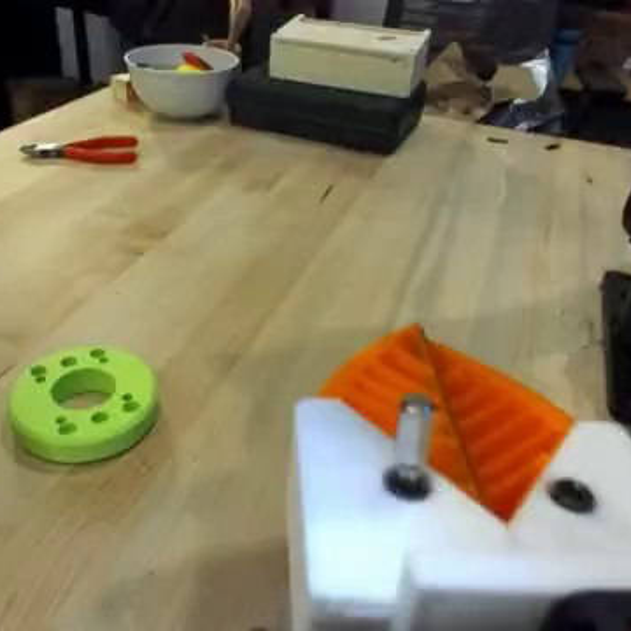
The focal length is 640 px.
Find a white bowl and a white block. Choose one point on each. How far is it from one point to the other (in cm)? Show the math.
White bowl: pixel (183, 95), depth ≈ 82.3 cm
White block: pixel (361, 58), depth ≈ 78.2 cm
Difference in the image plane ≈ 22.6 cm
Depth difference = 82.3 − 78.2 = 4.1 cm
Distance = √(difference in the image plane² + depth difference²) = √(22.6² + 4.1²) = 23.0 cm
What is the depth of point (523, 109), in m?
1.124
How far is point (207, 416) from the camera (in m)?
0.402
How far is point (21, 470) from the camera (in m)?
0.360
